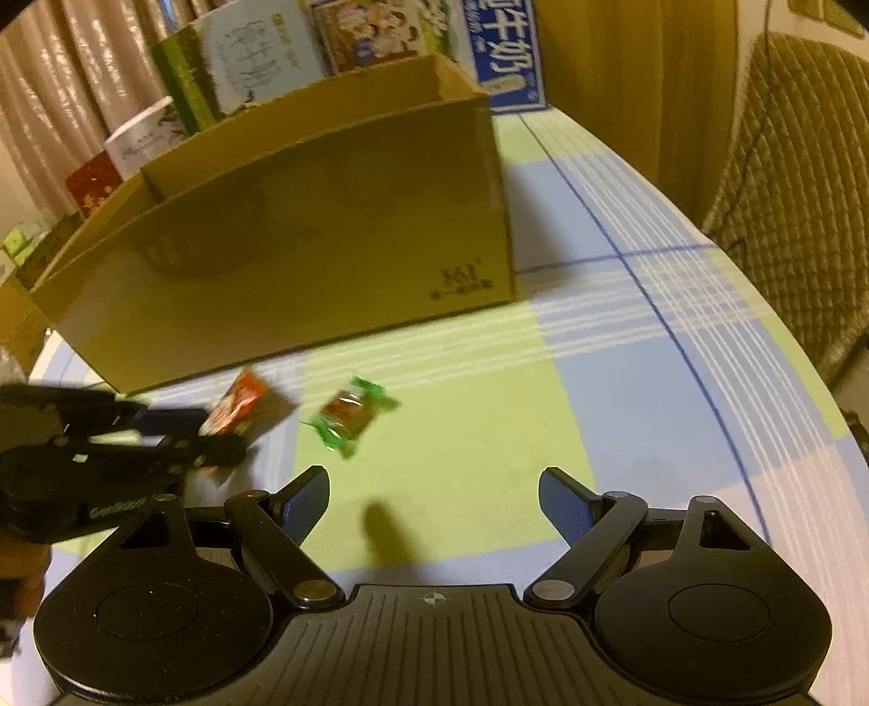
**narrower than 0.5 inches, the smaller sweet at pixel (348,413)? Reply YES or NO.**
NO

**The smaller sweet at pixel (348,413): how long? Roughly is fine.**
I'd guess 4 centimetres.

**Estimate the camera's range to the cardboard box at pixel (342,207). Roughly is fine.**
Somewhere near 18 centimetres.

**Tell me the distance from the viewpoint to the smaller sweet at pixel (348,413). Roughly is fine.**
I'd say 21 centimetres.

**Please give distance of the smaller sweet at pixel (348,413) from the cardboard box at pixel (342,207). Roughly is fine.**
Approximately 11 centimetres.

